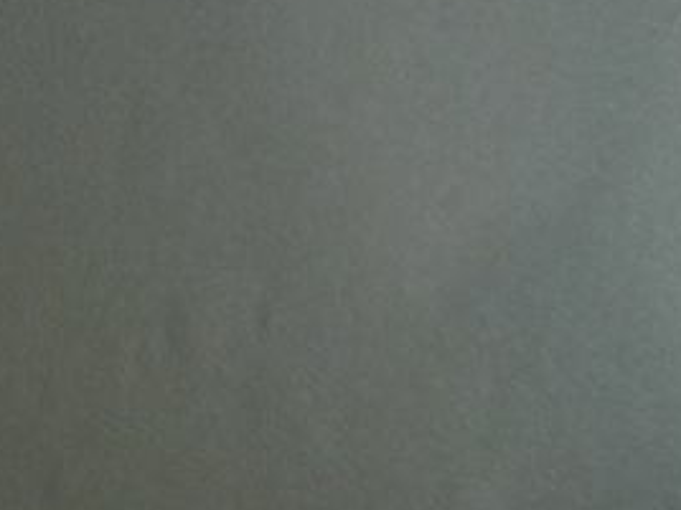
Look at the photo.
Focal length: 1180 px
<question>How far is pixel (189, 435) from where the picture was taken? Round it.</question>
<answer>I'd estimate 17 centimetres.</answer>
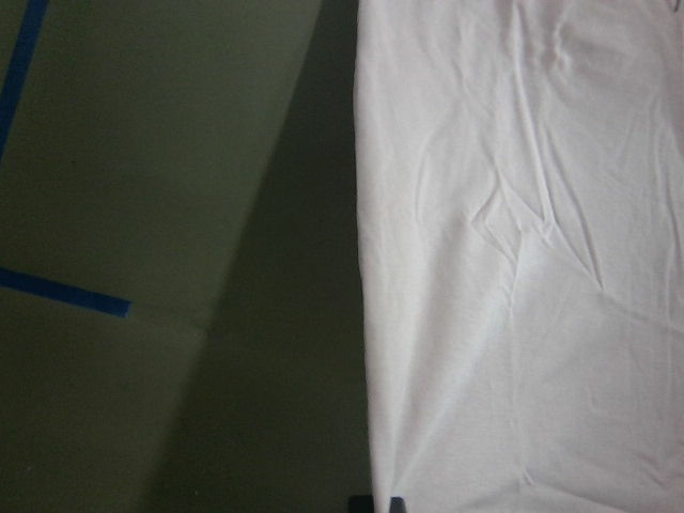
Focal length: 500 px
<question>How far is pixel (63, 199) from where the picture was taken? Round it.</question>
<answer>I'd estimate 28 centimetres.</answer>
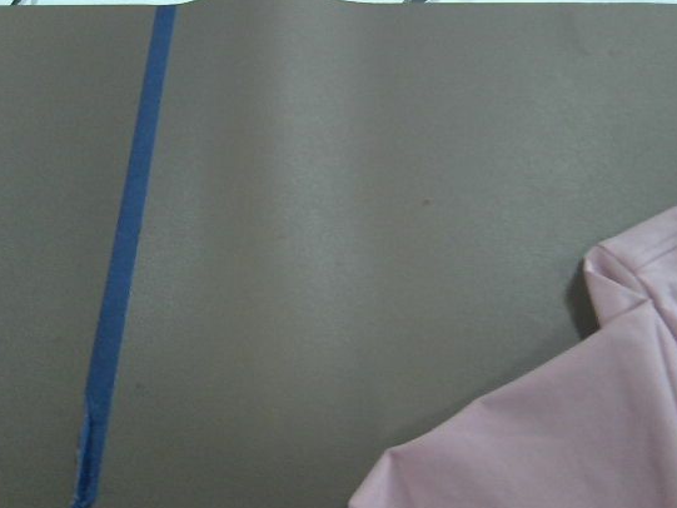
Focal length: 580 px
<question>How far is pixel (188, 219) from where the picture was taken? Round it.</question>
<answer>I'd estimate 24 centimetres.</answer>
